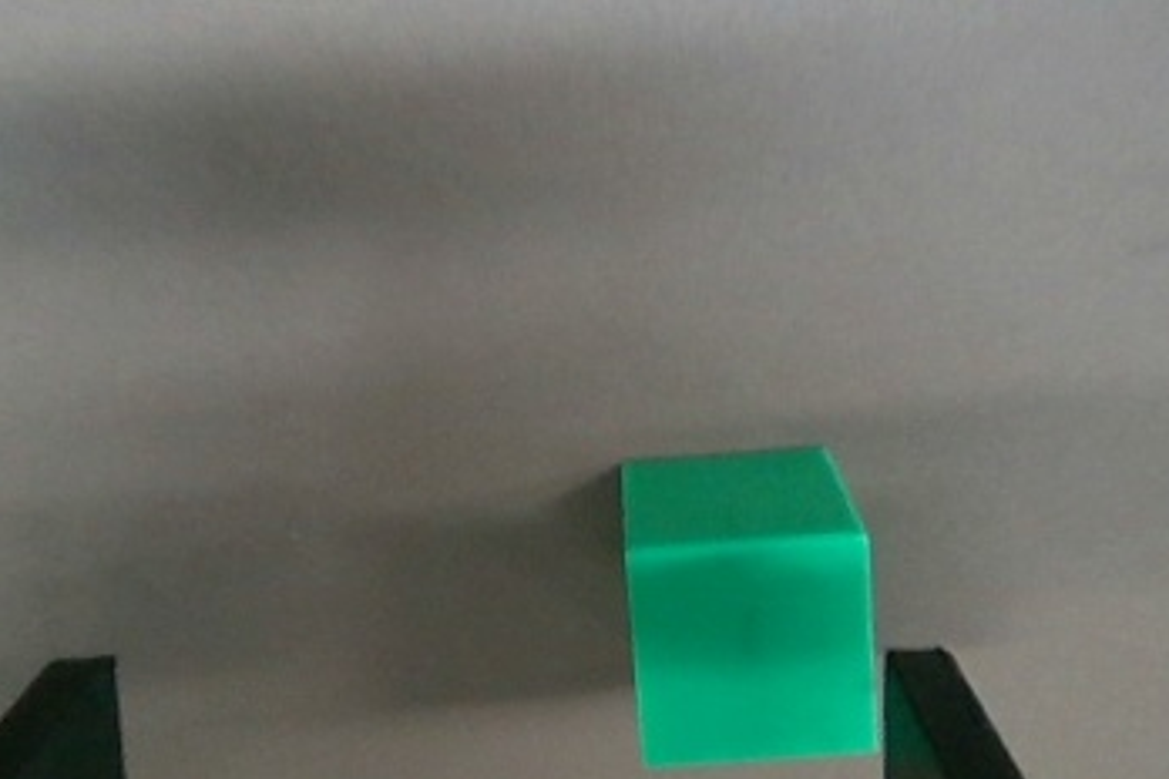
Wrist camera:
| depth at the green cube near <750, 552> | 0.18 metres |
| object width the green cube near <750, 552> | 0.03 metres |
